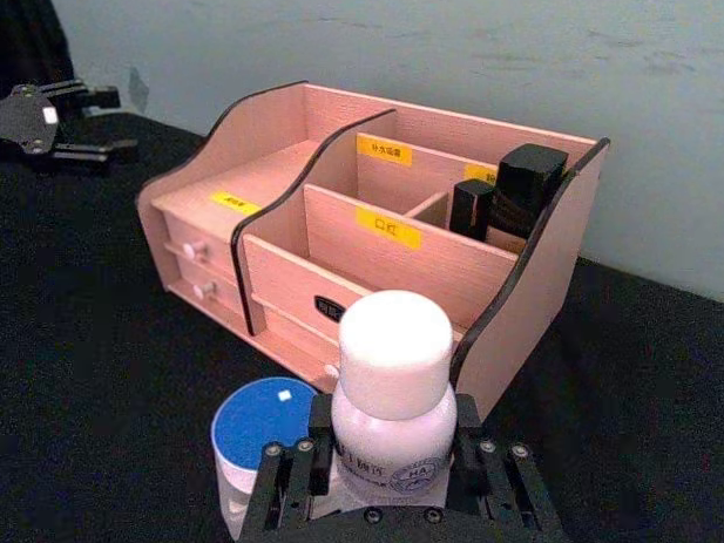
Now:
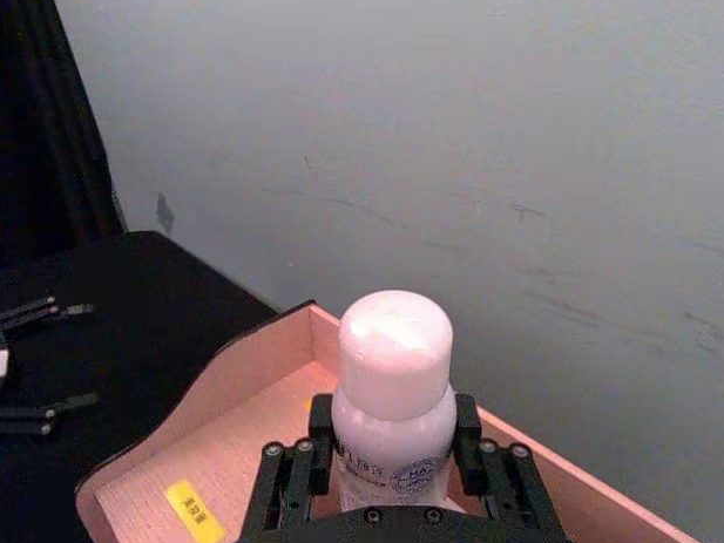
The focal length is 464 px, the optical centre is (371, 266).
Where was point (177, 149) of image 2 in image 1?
[150, 9]
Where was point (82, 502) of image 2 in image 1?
[142, 206]
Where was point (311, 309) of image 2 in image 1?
[305, 85]
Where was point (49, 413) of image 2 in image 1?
[102, 149]
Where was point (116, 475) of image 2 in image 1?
[165, 191]
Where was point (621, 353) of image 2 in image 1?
[546, 86]
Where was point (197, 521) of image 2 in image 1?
[238, 205]
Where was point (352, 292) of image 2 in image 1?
hidden
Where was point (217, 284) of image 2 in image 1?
[199, 140]
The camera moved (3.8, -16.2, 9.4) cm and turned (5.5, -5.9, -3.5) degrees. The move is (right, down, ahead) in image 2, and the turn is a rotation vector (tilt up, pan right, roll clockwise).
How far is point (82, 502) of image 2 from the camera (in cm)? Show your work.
In image 1: (142, 206)
Lens distortion: small
Corrected for the turn = (142, 206) rotated by (-5.5, 5.9, 3.5) degrees = (203, 241)
Shift in y = 241 − 502 = -261 px
Pixels from centre = 241 − 266 = -25 px
Depth = (focal length × move down − pixels from centre × move ahead) ÷ shift = (464 × (-16.2) − (-25) × 9.4) ÷ (-261) = (-7516.8 − (-235)) ÷ (-261) = -7281.8 ÷ (-261) = 27.9 cm
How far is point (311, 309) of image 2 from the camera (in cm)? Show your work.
In image 1: (305, 85)
Lens distortion: small
Corrected for the turn = (305, 85) rotated by (-5.5, 5.9, 3.5) degrees = (364, 134)
Shift in y = 134 − 309 = -175 px
Pixels from centre = 134 − 266 = -132 px
Depth = (focal length × move down − pixels from centre × move ahead) ÷ shift = (464 × (-16.2) − (-132) × 9.4) ÷ (-175) = (-7516.8 − (-1240.8)) ÷ (-175) = -6276 ÷ (-175) = 35.9 cm
